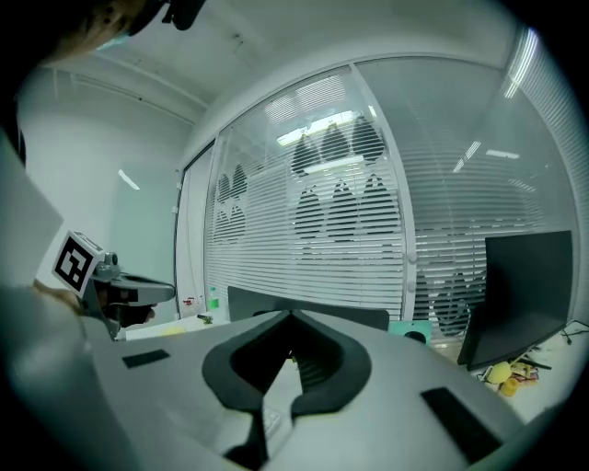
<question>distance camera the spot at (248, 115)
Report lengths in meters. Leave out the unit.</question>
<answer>0.892</answer>
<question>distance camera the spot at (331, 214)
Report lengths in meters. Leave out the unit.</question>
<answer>0.564</answer>
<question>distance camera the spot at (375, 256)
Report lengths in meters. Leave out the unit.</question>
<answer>0.462</answer>
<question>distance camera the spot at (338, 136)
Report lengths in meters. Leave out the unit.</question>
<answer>0.561</answer>
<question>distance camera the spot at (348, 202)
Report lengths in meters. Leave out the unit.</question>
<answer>0.533</answer>
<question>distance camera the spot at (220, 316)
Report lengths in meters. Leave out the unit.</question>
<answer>0.713</answer>
